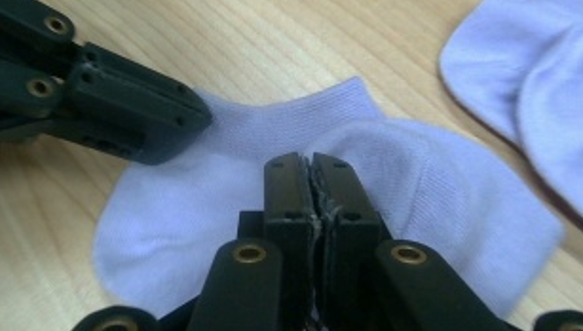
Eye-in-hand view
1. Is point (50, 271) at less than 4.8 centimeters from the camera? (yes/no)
No
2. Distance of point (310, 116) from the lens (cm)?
12.4 centimeters
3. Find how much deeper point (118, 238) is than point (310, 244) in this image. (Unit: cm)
4.0 centimeters
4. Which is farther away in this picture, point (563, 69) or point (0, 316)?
Point (563, 69)
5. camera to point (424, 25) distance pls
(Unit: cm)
16.2 centimeters
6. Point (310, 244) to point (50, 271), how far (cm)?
9.0 centimeters
